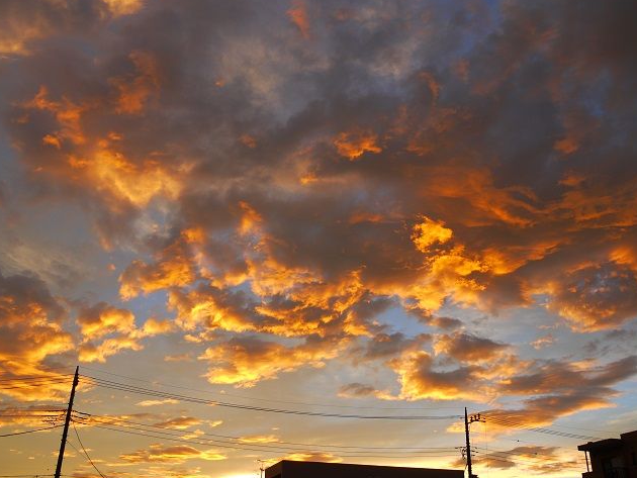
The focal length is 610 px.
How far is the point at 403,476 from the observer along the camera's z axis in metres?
77.3

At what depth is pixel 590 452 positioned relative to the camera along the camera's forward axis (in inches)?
1908

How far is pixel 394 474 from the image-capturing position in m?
77.1

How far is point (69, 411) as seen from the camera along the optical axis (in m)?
46.2

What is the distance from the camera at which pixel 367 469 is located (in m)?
76.2

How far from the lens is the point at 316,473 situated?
74.2 meters
